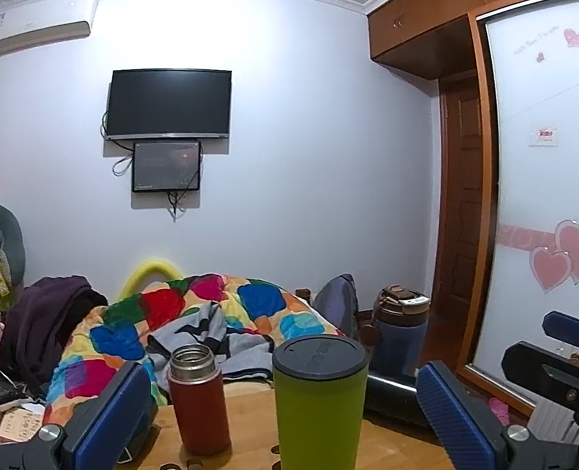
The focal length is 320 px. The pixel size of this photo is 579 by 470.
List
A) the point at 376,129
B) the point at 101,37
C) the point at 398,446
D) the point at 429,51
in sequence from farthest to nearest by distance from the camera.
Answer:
the point at 376,129 → the point at 429,51 → the point at 101,37 → the point at 398,446

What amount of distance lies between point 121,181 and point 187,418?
1.760 metres

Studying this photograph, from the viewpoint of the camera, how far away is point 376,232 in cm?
240.8

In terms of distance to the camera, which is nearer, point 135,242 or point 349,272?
point 135,242

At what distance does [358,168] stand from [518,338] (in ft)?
5.118

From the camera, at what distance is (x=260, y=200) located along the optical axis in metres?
2.050

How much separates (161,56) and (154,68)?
0.133 m

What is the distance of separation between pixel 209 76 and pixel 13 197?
56.39 inches

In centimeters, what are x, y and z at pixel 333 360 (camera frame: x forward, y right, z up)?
(19.7, 2.9, -8.1)

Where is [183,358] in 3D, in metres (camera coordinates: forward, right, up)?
(0.305, -0.111, -0.126)

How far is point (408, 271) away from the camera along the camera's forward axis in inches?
101.47

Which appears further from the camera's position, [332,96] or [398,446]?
[332,96]

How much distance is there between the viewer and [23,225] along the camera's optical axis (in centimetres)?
148.2

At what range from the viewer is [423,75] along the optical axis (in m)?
2.382

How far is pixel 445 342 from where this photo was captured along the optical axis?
6.850 feet

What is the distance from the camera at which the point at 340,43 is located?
2132mm

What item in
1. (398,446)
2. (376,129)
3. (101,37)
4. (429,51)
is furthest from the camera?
(376,129)

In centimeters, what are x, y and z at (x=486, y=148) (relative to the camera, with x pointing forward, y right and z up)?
(136.7, 98.5, 46.3)

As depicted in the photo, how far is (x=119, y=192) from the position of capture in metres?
1.723

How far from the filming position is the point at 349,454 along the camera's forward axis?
192mm

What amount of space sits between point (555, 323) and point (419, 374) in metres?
0.154

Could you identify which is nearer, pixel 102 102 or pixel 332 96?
pixel 102 102

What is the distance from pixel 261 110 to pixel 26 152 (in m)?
1.539
